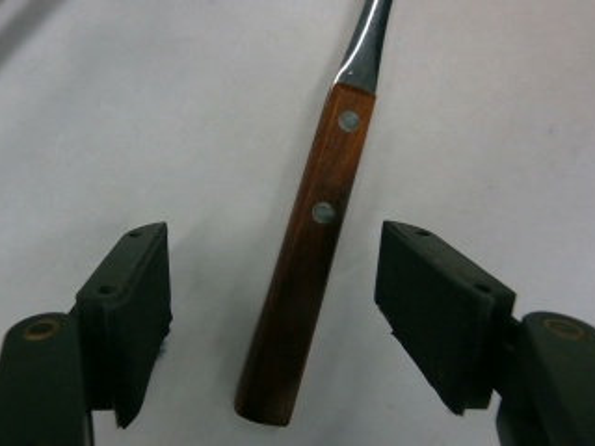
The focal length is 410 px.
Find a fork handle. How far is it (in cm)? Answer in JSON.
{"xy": [307, 251], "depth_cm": 9.9}
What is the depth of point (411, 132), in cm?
12.3
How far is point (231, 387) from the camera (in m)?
0.120
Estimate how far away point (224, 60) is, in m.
0.121
